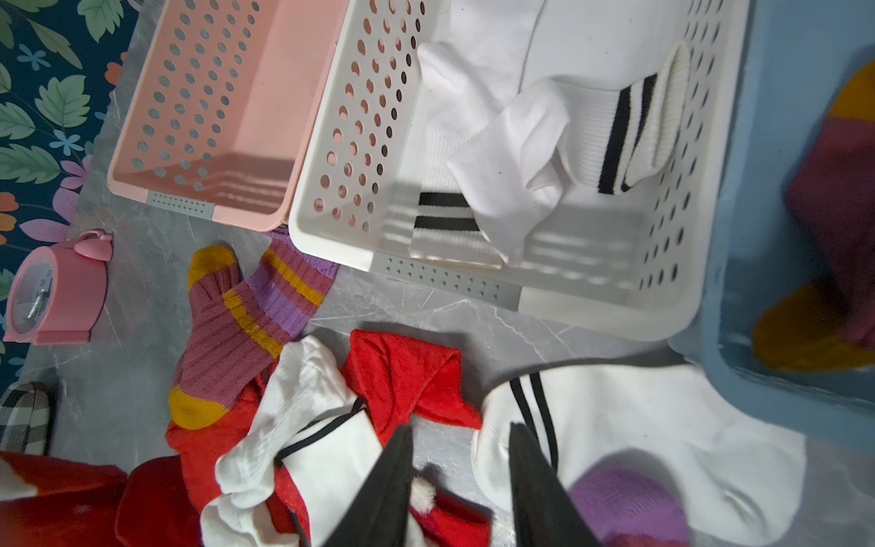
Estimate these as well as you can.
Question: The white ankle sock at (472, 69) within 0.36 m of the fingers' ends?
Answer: Yes.

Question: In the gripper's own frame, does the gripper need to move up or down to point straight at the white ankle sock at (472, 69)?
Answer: Up.

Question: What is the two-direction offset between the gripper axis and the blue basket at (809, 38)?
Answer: Right by 0.213 m / up by 0.120 m.

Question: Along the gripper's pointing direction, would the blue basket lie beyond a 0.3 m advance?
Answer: No.

